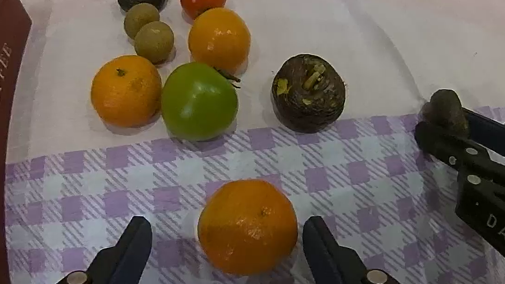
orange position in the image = [248, 226]
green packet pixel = green packet not found
